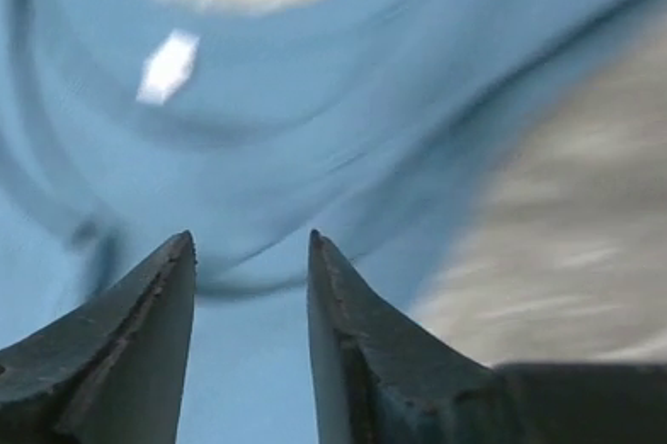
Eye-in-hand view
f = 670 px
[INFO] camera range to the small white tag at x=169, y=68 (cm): 23.5
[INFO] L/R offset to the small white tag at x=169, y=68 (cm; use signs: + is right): -3.2
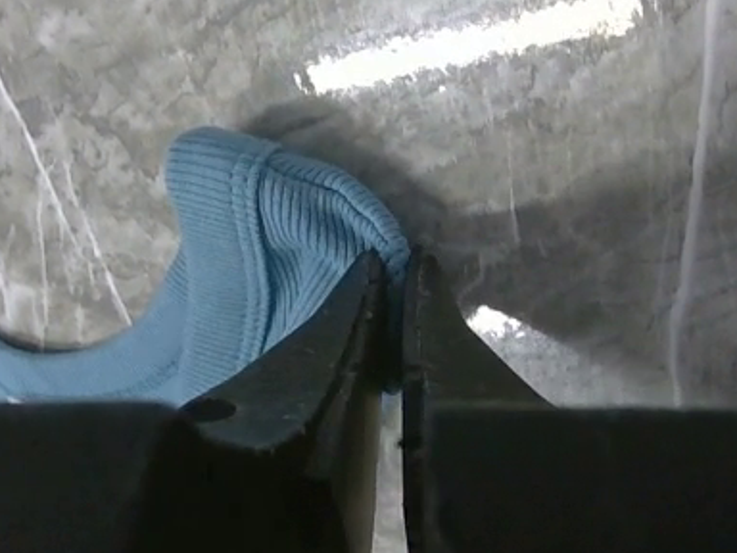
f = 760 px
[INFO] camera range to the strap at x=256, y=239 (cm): 16.0
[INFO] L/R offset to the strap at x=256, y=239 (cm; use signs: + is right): -3.0
